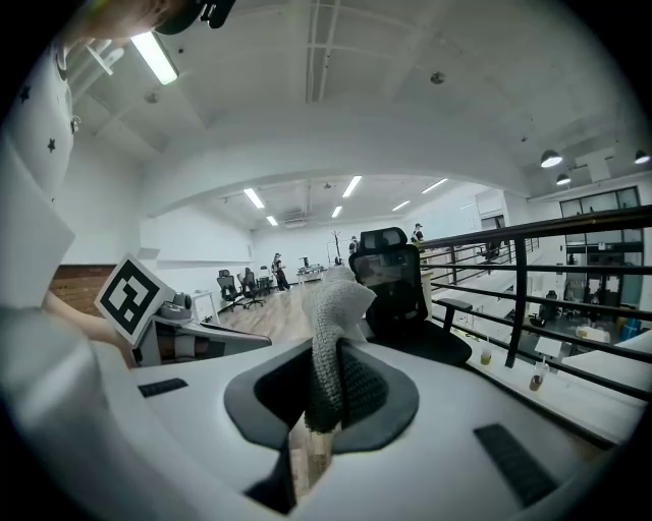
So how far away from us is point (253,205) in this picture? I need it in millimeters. 4360
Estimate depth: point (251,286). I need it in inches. 152.7
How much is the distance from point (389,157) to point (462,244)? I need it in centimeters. 166.7
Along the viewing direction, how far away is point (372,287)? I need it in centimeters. 99.4
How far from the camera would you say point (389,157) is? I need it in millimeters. 1835
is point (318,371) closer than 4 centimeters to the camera nope
